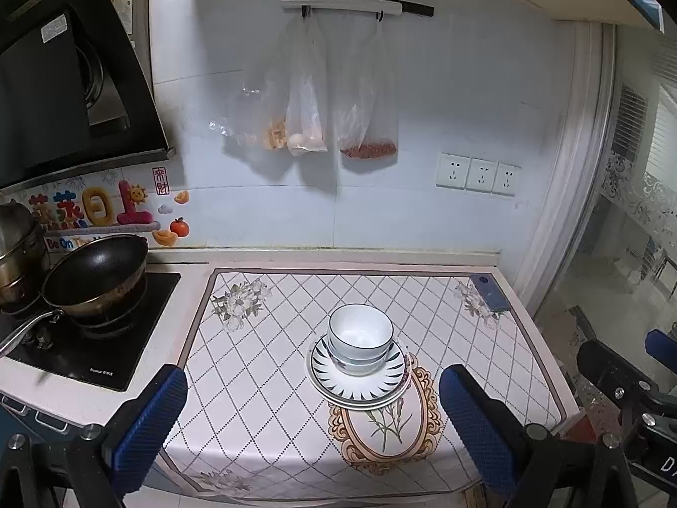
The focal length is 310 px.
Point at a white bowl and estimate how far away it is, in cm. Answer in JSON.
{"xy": [360, 332], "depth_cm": 58.2}
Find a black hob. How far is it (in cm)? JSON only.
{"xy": [59, 348], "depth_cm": 59.9}
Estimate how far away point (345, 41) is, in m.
0.533
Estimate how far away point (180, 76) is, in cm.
58.1
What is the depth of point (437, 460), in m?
0.470
